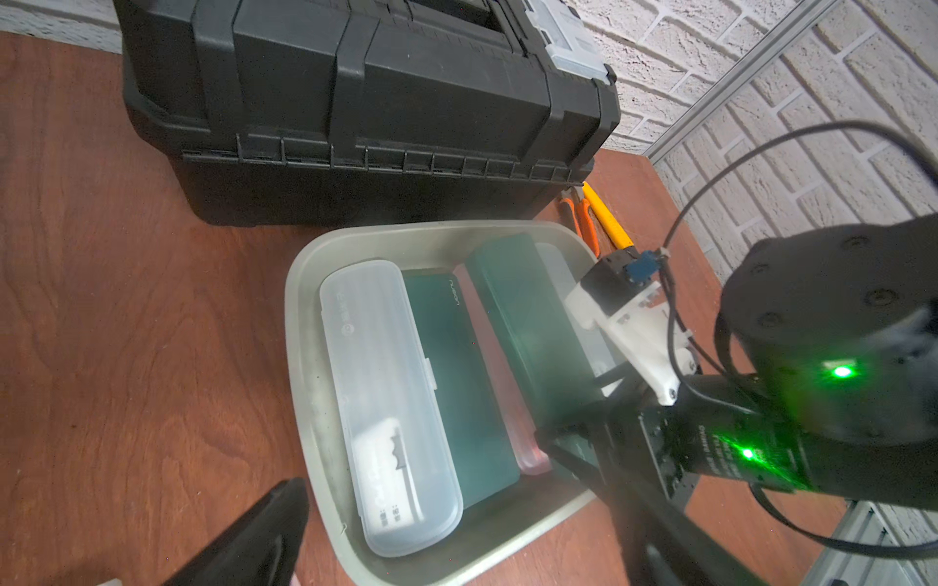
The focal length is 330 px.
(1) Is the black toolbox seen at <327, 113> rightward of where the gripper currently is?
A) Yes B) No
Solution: B)
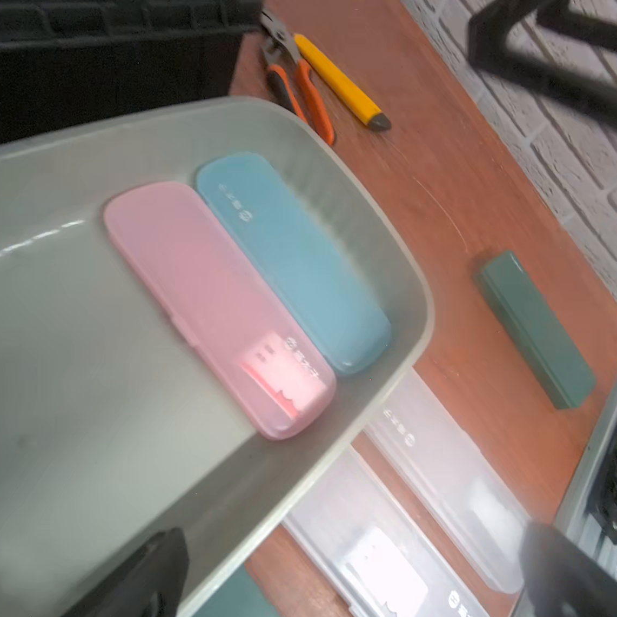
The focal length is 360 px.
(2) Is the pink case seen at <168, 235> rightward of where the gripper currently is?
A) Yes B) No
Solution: B)
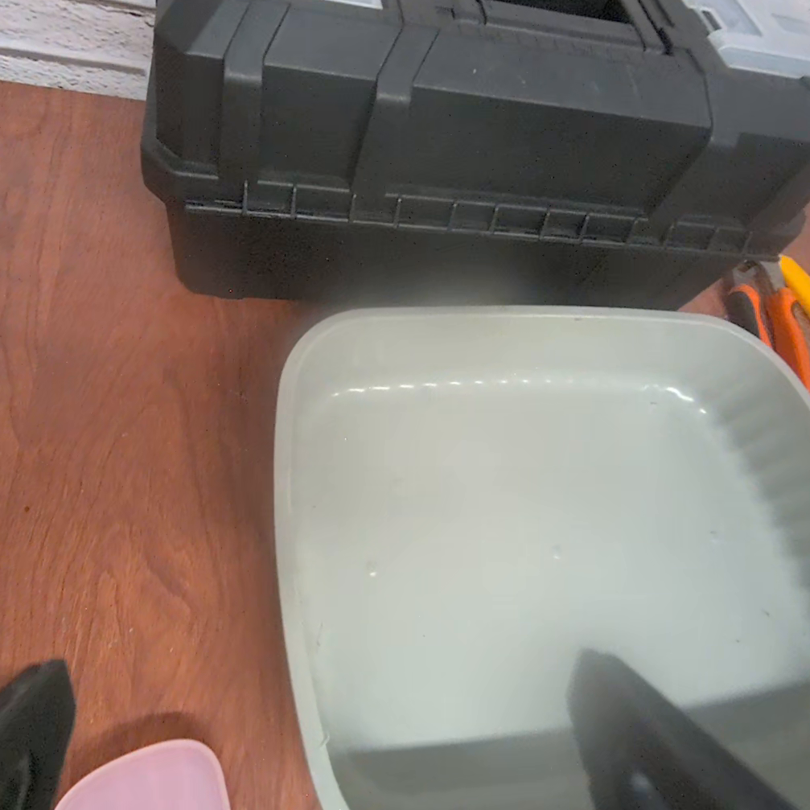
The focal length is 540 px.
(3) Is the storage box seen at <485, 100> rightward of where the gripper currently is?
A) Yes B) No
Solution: A)
